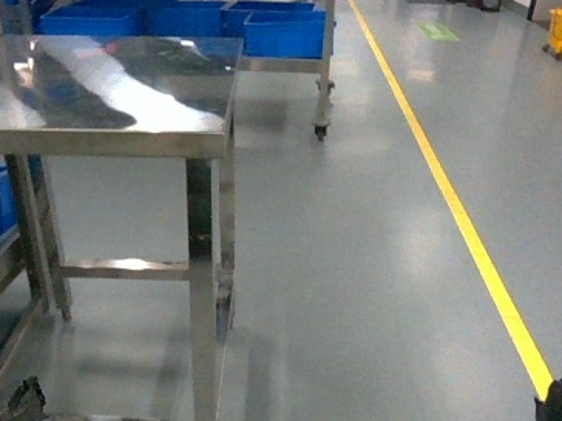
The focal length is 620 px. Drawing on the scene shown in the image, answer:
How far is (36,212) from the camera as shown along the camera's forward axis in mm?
1532

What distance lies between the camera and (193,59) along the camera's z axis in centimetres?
122.3

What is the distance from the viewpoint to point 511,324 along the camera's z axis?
1.836 meters

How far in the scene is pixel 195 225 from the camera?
2.995 ft

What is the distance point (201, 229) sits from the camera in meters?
0.916

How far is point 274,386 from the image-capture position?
153.7 centimetres
